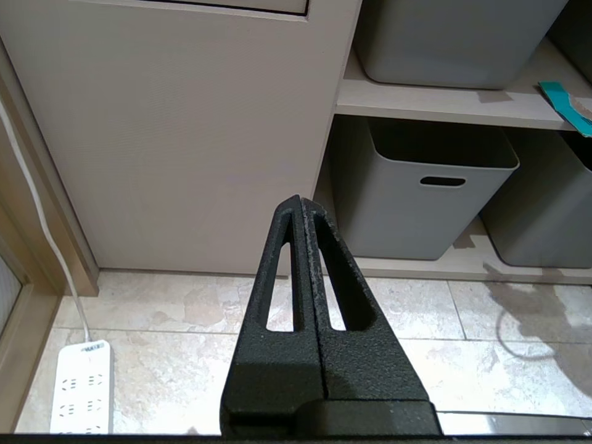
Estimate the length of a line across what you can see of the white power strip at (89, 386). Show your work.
True size ≈ 10.2 cm
Endpoints: (55, 385), (112, 388)
Size in the image = sqrt((112 - 55)^2 + (388 - 385)^2) = 57 px
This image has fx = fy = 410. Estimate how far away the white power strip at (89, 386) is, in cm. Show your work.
Depth = focal length * true size / size in the image = 410 * 10.2 / 57 = 73.4 cm
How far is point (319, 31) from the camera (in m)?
0.468
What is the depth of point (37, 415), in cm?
71.2
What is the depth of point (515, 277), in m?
0.931
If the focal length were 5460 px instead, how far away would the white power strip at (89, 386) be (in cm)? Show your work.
Depth = focal length * true size / size in the image = 5460 * 10.2 / 57 = 977.1 cm
